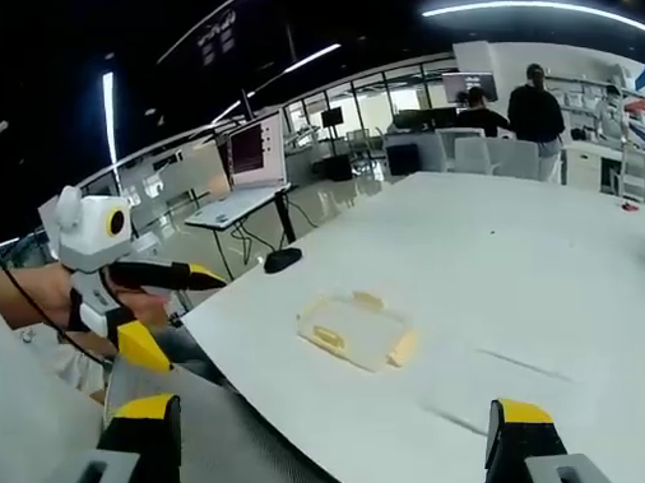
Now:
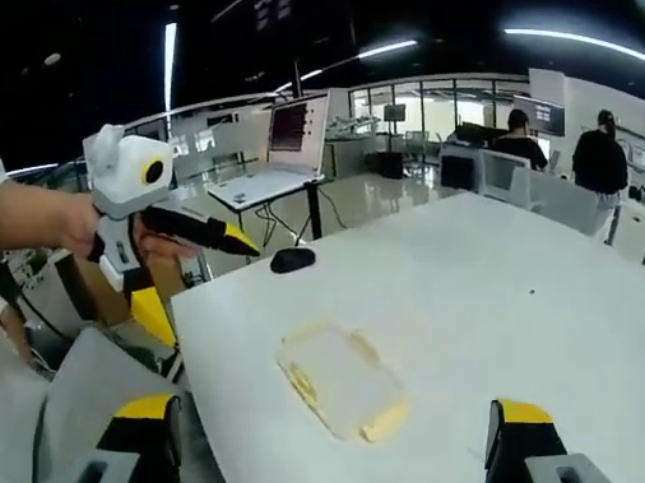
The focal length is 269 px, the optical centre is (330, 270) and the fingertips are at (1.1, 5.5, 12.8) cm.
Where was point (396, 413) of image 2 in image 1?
[408, 339]
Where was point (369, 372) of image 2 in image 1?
[376, 318]
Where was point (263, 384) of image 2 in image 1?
[292, 352]
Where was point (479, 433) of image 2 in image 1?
[485, 338]
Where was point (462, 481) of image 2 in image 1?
[483, 372]
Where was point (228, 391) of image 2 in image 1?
[262, 368]
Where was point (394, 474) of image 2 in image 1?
[427, 383]
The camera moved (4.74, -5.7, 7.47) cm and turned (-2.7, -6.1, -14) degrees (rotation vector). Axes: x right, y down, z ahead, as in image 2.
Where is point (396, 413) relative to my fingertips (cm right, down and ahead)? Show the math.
Same point in image 1: (408, 339)
Lens distortion: too large to triangulate
Estimated depth: about 27.5 cm
Right of the camera: about 7.6 cm
Down from the camera: about 16.6 cm
From the fingertips = (right, down, depth) - fingertips = (7.6, 16.6, 27.5) - (1.1, 5.5, 12.8) = (6.5, 11.1, 14.7) cm
Would the fingertips close on that exact spot? no
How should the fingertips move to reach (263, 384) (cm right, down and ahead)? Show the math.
Same point in image 1: (292, 352)
Lens distortion: too large to triangulate
Estimated depth: about 32.7 cm
Right of the camera: about -8.9 cm
Down from the camera: about 15.1 cm
From the fingertips = (right, down, depth) - fingertips = (-8.9, 15.1, 32.7) - (1.1, 5.5, 12.8) = (-10.0, 9.6, 19.9) cm
Would the fingertips close on that exact spot? no
